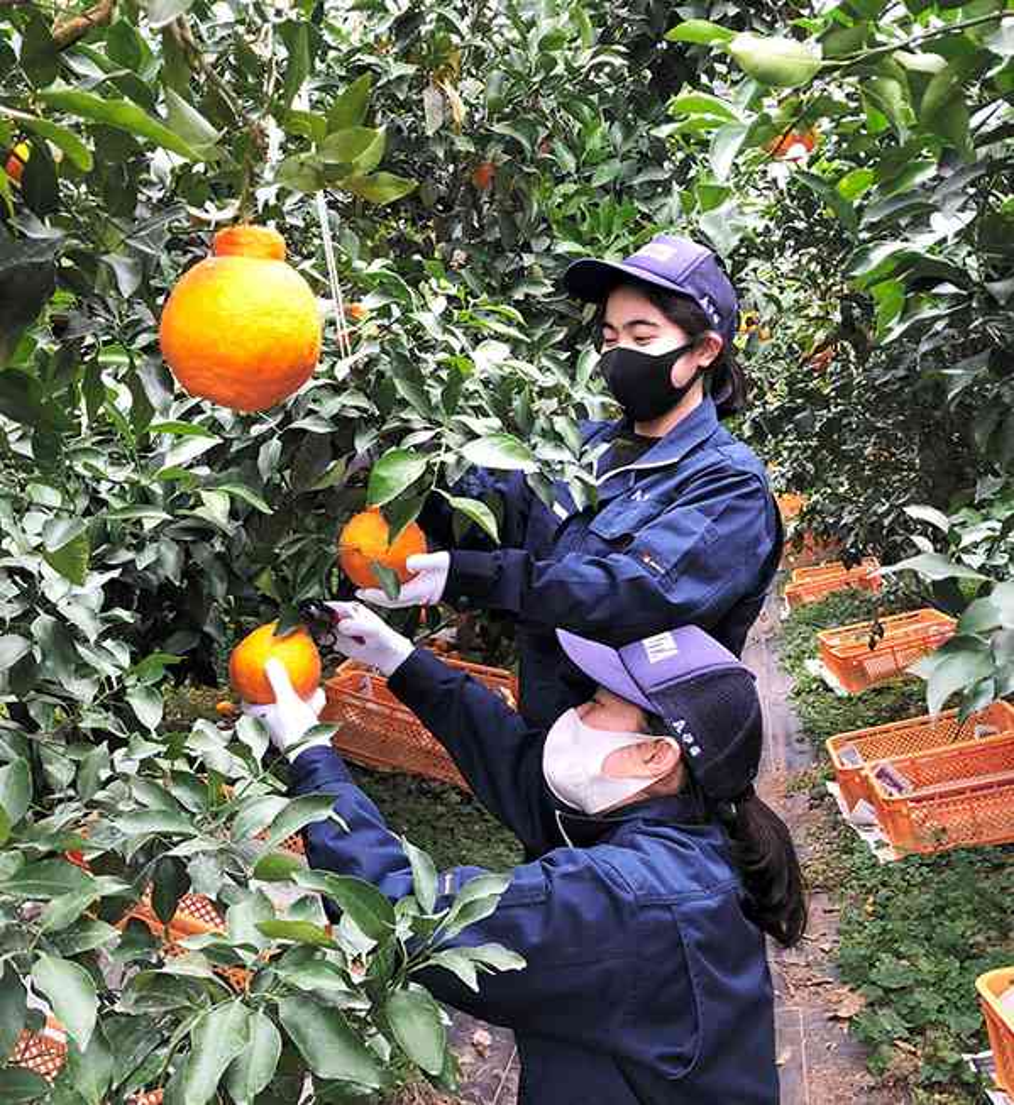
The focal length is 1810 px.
[request] Camera-to-white face mask @ (x=588, y=764) range? Reply in plain English.
[reply] The depth of the white face mask @ (x=588, y=764) is 193 cm.
[request] Can you estimate how wide the person wearing black face mask @ (x=644, y=481) actually is? Reply in plain English.
[reply] Side to side, the width of the person wearing black face mask @ (x=644, y=481) is about 40 cm.
[request] What's your best estimate of how long the purple and navy cap @ (x=686, y=699) is? Reply in plain English.
[reply] The true length of the purple and navy cap @ (x=686, y=699), not its pixel size, is 25 cm.
